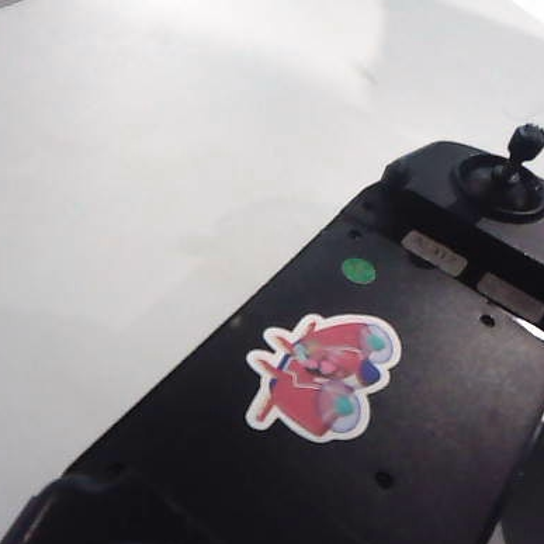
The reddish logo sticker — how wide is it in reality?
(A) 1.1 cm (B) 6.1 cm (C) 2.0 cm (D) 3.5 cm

(D) 3.5 cm

